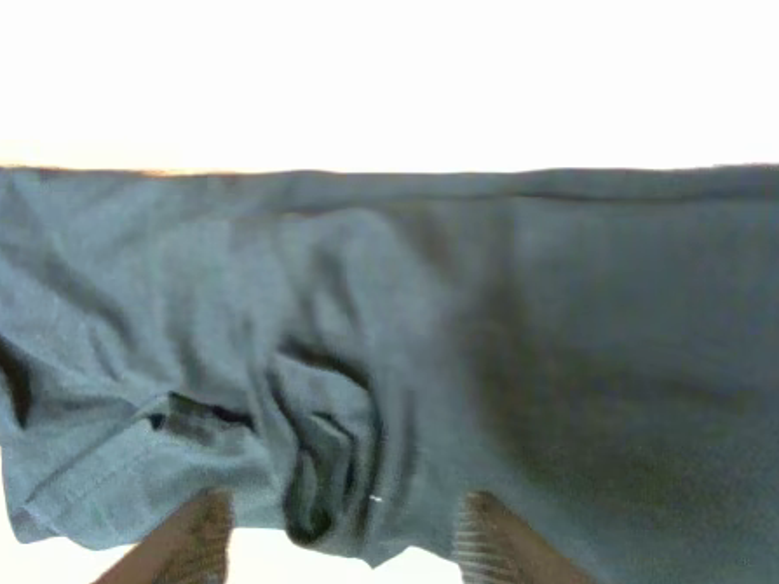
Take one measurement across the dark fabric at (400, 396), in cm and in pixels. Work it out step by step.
Physical span ≈ 16.4 cm
Edge pixels: (400, 175), (400, 550)
Span in the image = 550 - 175 = 375 px
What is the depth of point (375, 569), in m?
0.266
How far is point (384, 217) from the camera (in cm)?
22.3
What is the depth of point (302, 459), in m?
0.237
